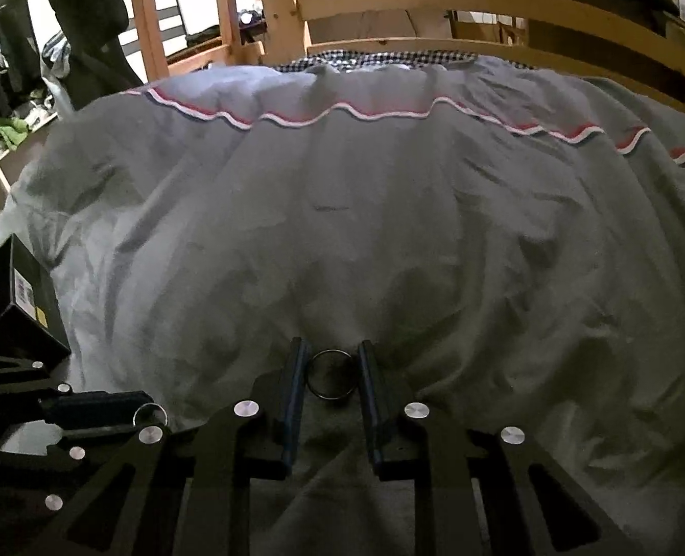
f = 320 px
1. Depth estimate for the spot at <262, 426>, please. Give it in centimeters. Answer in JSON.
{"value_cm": 7.6}
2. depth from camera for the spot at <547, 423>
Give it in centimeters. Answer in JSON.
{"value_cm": 9.0}
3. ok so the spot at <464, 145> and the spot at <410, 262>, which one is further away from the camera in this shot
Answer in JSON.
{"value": "spot at <464, 145>"}
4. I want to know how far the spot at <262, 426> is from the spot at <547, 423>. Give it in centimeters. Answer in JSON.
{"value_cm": 9.9}
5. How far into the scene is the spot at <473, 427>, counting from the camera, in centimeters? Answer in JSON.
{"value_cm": 10.0}
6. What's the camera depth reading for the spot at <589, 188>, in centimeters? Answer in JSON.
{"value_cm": 15.5}
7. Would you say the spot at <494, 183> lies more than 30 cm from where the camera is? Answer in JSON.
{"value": false}
